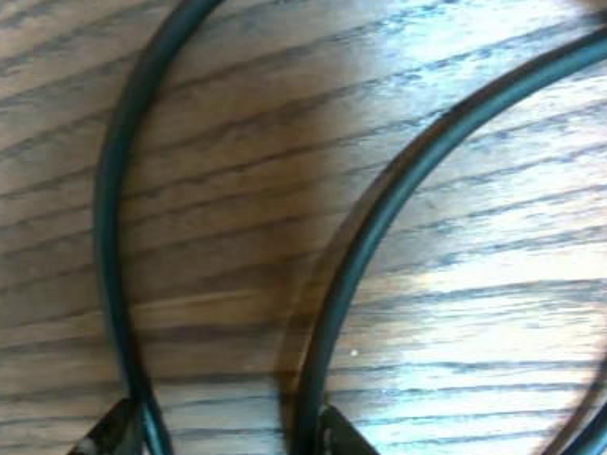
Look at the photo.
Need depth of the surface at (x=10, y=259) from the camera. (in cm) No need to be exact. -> 9
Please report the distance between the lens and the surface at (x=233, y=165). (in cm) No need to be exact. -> 8
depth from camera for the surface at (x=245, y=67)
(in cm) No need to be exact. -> 8
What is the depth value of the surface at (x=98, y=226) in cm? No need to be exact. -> 8
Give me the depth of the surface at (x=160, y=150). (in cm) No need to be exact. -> 8
